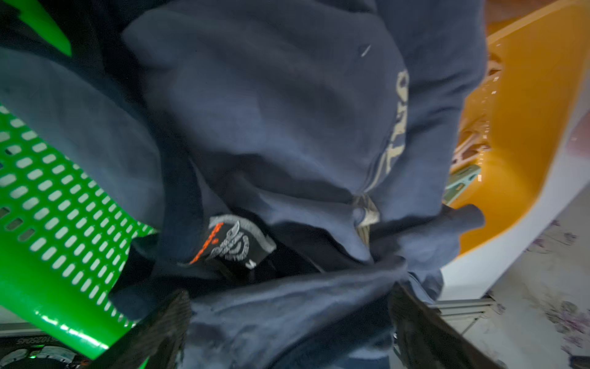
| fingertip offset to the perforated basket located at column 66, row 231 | Left 140 millimeters; up 5 millimeters; forward 39 millimeters |
